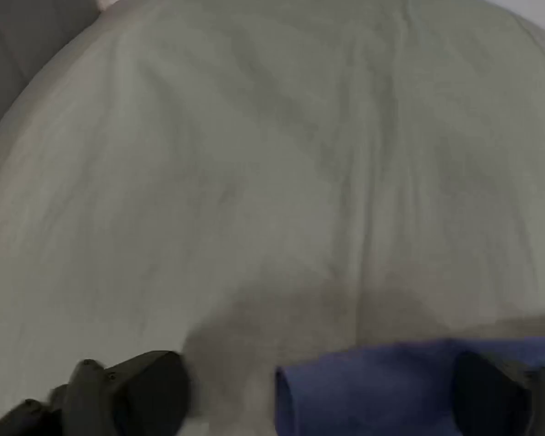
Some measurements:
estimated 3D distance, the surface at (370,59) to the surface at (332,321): 183mm
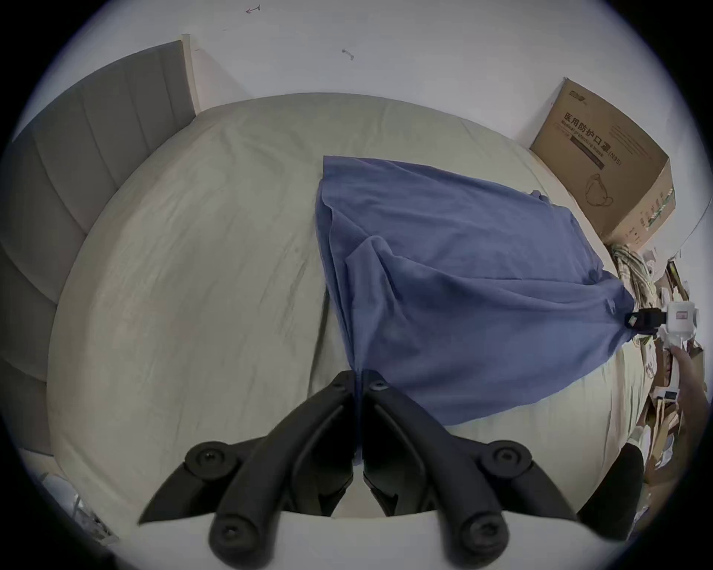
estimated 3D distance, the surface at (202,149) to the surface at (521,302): 593mm
